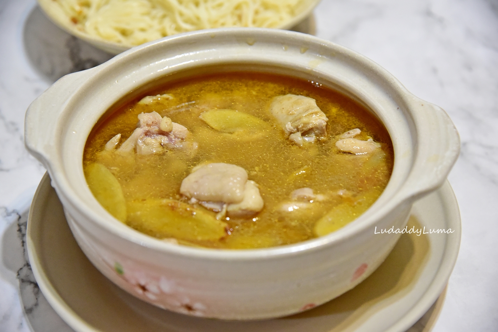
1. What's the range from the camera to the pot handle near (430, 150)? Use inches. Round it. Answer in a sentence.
The pot handle near (430, 150) sits about 15 inches away.
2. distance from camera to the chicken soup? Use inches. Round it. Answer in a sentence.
That's 17 inches.
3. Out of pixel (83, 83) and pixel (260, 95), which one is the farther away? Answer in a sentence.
Pixel (260, 95) is further away.
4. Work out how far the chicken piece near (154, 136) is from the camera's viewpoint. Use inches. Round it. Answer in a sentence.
Its depth is about 17 inches.
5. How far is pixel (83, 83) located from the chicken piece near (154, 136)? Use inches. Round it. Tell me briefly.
About 2 inches, straight-line.
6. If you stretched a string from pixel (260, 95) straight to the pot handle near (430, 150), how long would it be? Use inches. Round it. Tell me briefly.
Straight line: 6 inches.
